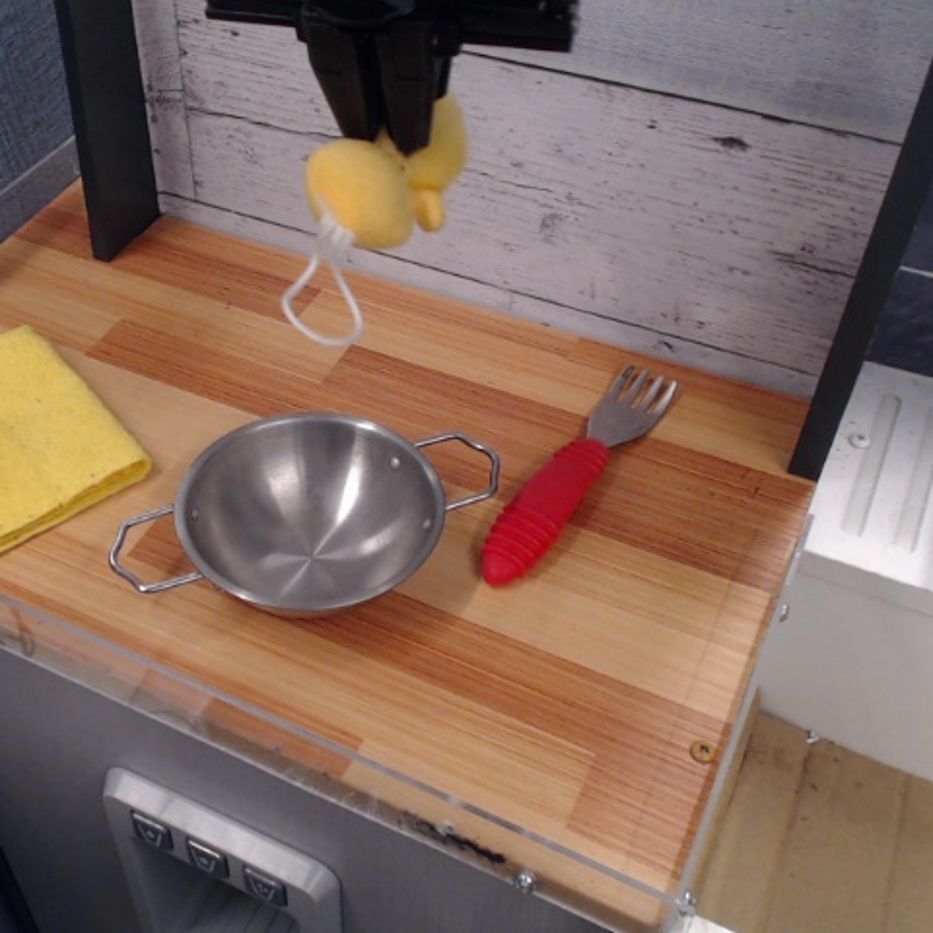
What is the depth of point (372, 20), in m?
0.313
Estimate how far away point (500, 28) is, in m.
0.303
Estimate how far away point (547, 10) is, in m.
0.296
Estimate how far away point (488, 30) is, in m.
0.305
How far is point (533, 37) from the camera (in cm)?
30.3
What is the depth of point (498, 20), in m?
0.301
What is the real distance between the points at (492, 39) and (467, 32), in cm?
0.7
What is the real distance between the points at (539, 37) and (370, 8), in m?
0.045
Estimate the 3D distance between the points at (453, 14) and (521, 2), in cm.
1.7
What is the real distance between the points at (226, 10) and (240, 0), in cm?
0.6
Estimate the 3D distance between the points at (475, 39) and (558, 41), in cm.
2.2
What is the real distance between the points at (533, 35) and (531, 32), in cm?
0.1
